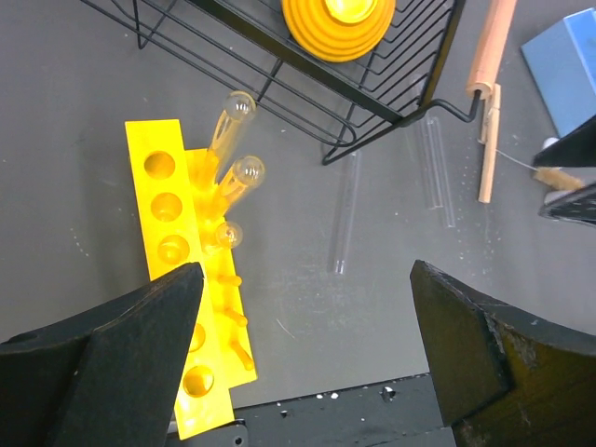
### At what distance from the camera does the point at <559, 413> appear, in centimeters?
6.2

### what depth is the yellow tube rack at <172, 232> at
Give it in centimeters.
26.3

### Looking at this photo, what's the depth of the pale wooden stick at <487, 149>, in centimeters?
50.1

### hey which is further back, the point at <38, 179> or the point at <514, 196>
point at <514, 196>

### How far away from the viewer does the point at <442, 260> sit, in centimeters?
46.0

